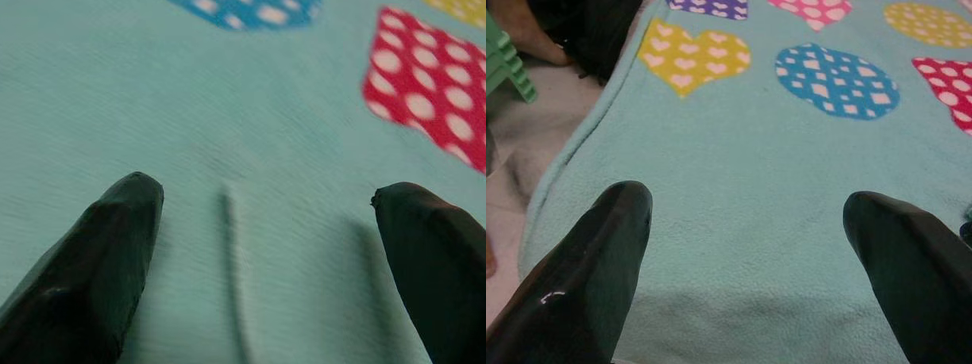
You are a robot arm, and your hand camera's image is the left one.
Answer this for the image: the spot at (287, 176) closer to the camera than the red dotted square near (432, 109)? yes
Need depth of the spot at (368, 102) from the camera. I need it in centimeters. It's 17.2 cm away.
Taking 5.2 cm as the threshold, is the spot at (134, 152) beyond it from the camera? yes
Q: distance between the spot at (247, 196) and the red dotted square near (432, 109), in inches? Around 5.3 in.
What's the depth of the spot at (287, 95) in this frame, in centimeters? It's roughly 15.7 cm from the lens.
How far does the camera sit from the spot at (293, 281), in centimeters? About 10.6 cm.
